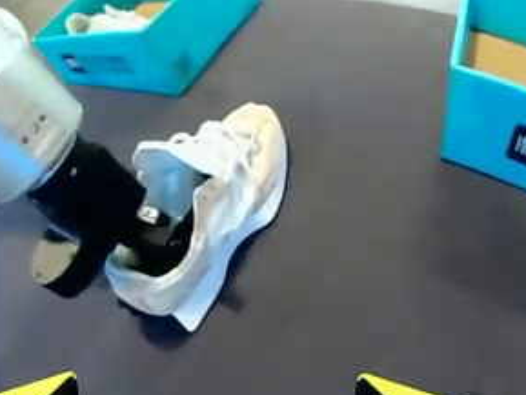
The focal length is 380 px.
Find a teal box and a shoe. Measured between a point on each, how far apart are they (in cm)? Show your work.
Teal box: at (510, 131), depth ≈ 29.0 cm
Shoe: at (222, 172), depth ≈ 37.8 cm
Difference across the image ≈ 29.1 cm
Depth difference = 37.8 - 29.0 = 8.8 cm
Distance = √(difference across the image² + depth difference²) = √(29.1² + 8.8²) = 30.4 cm
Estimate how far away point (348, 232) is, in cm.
40.2
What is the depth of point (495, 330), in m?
0.298
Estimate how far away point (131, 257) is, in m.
0.372
